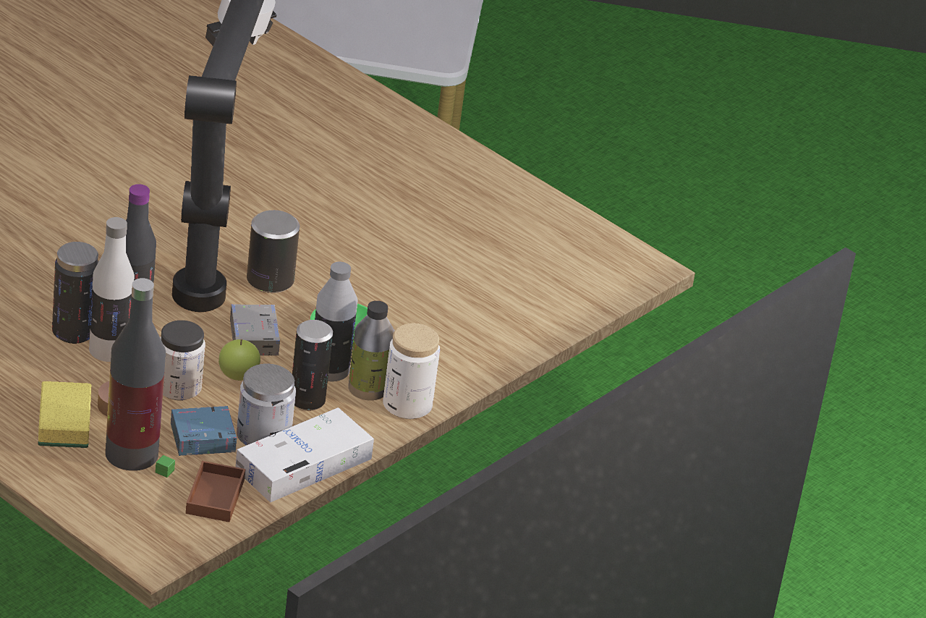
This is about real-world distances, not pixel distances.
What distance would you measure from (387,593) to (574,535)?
42.9 centimetres

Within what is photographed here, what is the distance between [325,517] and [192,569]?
122.5cm

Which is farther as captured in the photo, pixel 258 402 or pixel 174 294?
pixel 174 294

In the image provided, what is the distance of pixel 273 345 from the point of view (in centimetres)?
485.4

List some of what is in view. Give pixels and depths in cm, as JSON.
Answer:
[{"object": "can", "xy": [273, 251], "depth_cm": 493.9}]

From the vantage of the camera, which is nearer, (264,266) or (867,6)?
(264,266)

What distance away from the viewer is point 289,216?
16.306 feet

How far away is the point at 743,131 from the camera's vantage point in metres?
6.833

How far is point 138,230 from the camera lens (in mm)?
4791

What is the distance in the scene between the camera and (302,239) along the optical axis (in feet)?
16.777

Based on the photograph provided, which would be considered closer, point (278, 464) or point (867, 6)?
point (278, 464)

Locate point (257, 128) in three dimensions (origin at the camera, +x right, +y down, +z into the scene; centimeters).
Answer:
(-33.8, -29.7, 535.3)

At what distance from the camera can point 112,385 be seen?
454.7 centimetres

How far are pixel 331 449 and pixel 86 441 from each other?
0.350 m

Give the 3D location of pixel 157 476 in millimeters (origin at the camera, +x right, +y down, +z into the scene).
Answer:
(-434, 238, 4611)

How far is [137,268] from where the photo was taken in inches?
189.72

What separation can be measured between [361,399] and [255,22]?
58.6 centimetres

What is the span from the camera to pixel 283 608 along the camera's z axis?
17.973ft
